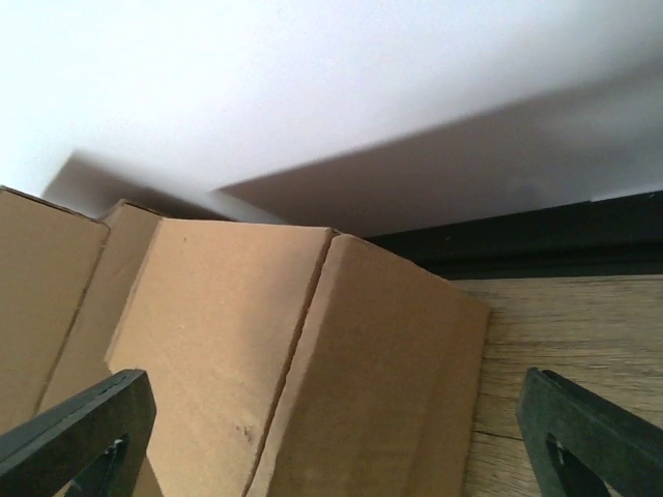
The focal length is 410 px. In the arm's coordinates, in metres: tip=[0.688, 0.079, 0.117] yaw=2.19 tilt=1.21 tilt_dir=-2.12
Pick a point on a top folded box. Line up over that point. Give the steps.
Top folded box: pixel (311, 362)
Spot straight below the gripper: (520, 440)
Offset right in the picture ≈ -0.002 m
Offset up in the picture ≈ 0.006 m
Picture right, in the arm's axes = (cos(yaw), sin(yaw)) = (cos(2.19), sin(2.19)) = (-0.580, 0.814)
Picture up, in the arm's axes = (-sin(yaw), cos(yaw)) = (-0.814, -0.580)
Move = offset right × picture right + offset up × picture up = -0.002 × (-0.580, 0.814) + 0.006 × (-0.814, -0.580) = (-0.004, -0.005) m
Goal = tip + move = (0.688, 0.079) + (-0.004, -0.005) = (0.684, 0.074) m
Distance to move = √((-0.004)² + (-0.005)²) = 0.006 m
Lined up before moving (within 0.02 m)? 0.006 < 0.02, so yes
